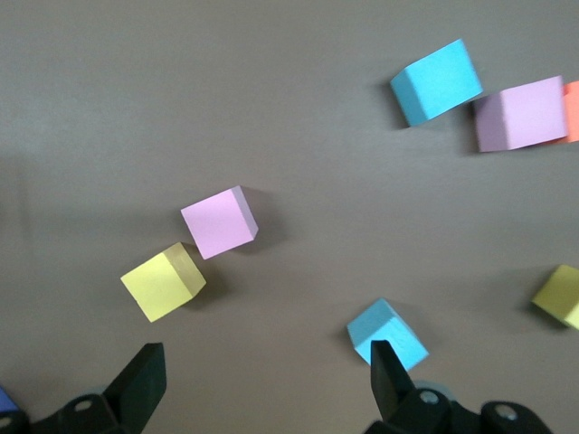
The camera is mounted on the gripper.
Right or left? Which way must the yellow cube at 557,297 be moved for it to appear horizontally centred in the photo?
left
In the direction the gripper is pointing, would moving 10 cm take the fingertips beyond the textured pink foam cube at 222,223?
no
Is the purple block at 521,117 to the left or right of the textured pink foam cube at 222,223 in the image?
right
